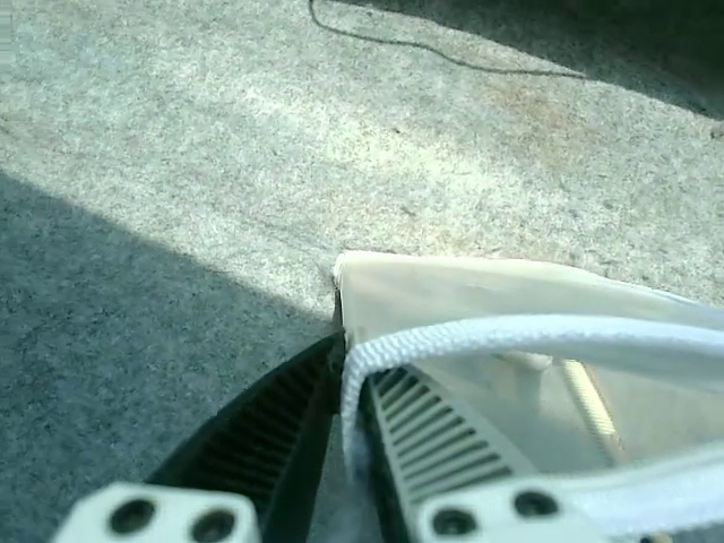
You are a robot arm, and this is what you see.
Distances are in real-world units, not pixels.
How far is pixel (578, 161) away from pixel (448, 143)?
Approx. 8.4 centimeters.
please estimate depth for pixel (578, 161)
Approx. 32.9 centimeters.
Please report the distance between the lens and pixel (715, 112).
Approx. 33.7 centimeters.
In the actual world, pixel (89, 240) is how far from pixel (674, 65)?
Approx. 39.8 centimeters.
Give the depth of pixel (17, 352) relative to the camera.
Approx. 30.0 centimeters.
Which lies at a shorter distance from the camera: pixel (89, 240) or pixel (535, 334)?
Pixel (535, 334).
